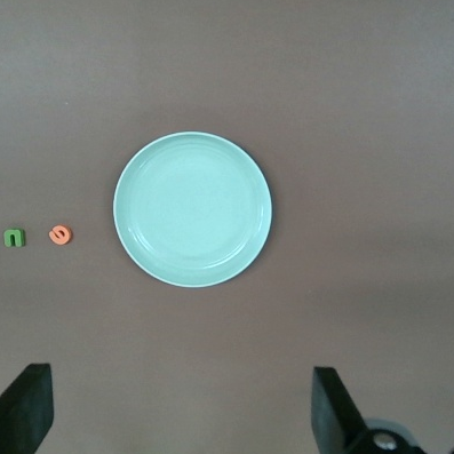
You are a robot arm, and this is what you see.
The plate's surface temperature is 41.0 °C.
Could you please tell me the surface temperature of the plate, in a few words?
41.0 °C

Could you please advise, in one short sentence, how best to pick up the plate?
Grip it gently by its rim and keep it level.

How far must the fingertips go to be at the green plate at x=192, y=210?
About 417 mm.

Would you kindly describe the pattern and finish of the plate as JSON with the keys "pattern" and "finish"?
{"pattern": "plain", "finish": "glossy"}

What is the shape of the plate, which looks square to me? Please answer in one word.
Round

